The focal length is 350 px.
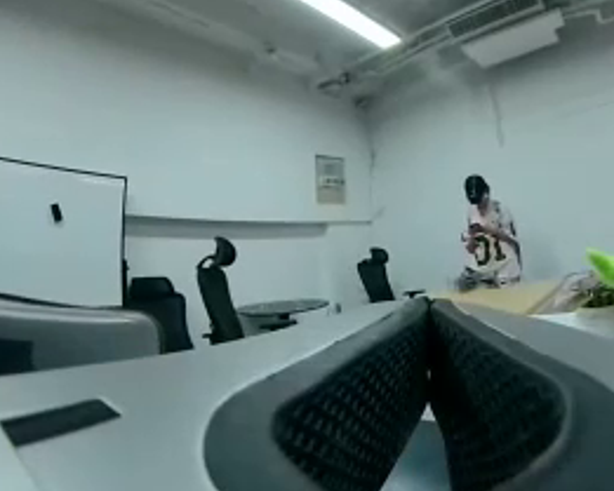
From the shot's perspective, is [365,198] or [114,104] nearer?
[114,104]

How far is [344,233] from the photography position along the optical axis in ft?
14.088

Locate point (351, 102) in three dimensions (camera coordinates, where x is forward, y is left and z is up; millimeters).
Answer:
(4369, -511, 1830)

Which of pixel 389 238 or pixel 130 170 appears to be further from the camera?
pixel 389 238

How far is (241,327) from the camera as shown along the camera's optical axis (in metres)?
2.385

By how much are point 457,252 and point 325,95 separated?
7.988 ft

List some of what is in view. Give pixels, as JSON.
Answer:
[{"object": "whiteboard", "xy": [31, 226]}]

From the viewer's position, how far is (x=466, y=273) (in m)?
2.619

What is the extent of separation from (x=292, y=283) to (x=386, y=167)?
1.805m

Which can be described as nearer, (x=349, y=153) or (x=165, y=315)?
(x=165, y=315)

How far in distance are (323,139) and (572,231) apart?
288.3 cm

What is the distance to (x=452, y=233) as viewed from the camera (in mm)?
3682

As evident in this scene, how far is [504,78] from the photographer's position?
2990 millimetres

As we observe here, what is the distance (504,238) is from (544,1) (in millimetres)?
2178

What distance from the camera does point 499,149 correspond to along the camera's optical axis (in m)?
3.146

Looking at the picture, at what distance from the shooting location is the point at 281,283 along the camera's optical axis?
149.32 inches

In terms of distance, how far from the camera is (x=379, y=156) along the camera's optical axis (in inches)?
174.57

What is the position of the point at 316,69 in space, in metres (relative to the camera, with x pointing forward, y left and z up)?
(3.565, -0.017, 1.852)
